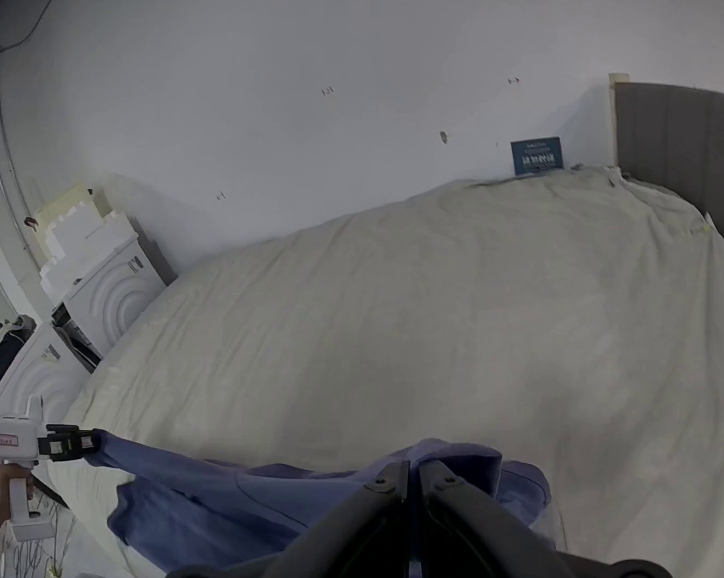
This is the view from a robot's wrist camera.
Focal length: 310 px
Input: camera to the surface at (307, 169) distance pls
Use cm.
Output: 114.6 centimeters
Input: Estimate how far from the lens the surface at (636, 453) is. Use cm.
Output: 17.5 centimeters
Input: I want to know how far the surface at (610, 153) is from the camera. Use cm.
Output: 77.7 centimeters
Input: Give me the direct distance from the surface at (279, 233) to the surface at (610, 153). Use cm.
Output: 135.9 centimeters
